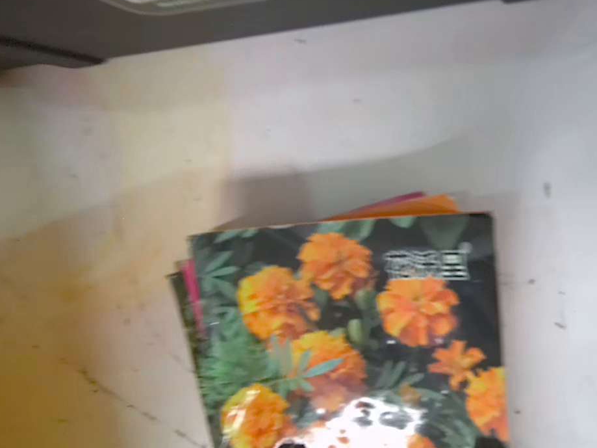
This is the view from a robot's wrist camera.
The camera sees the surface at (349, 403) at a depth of 146 millimeters.
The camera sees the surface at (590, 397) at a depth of 137 millimeters.
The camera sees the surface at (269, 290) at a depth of 157 millimeters.
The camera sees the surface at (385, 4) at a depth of 141 millimeters.
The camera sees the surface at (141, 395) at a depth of 227 millimeters.
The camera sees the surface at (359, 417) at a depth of 145 millimeters.
